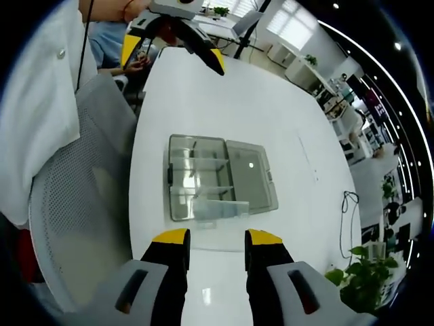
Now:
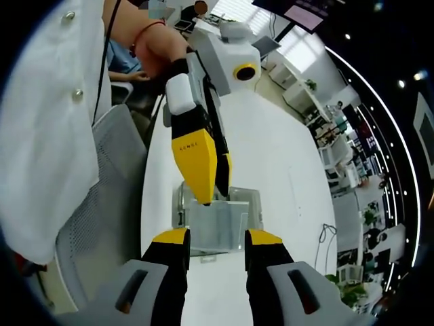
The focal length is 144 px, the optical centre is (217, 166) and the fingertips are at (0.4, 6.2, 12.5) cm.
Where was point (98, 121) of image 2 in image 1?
[82, 85]
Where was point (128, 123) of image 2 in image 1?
[113, 89]
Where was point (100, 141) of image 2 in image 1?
[84, 102]
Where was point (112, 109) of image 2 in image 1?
[96, 76]
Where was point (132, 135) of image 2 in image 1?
[119, 101]
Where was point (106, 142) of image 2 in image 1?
[91, 105]
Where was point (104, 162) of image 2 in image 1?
[90, 126]
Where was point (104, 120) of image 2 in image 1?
[87, 84]
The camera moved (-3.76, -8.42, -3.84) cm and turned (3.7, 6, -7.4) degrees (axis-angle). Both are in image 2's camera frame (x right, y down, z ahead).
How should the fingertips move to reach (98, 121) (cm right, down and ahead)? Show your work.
Match in image 1: (82, 85)
Lens distortion: too large to triangulate
Depth: about 15.1 cm
Right of the camera: about -17.6 cm
Down from the camera: about -6.7 cm
Offset = (right, down, depth) - fingertips = (-17.6, -6.7, 15.1) - (0.4, 6.2, 12.5) = (-18.0, -12.9, 2.6) cm
Between the fingers? no
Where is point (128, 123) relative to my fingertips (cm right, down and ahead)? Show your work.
Match in image 1: (113, 89)
Lens distortion: too large to triangulate
Depth: about 22.3 cm
Right of the camera: about -16.6 cm
Down from the camera: about -8.1 cm
Offset = (right, down, depth) - fingertips = (-16.6, -8.1, 22.3) - (0.4, 6.2, 12.5) = (-17.0, -14.3, 9.8) cm
Between the fingers? no
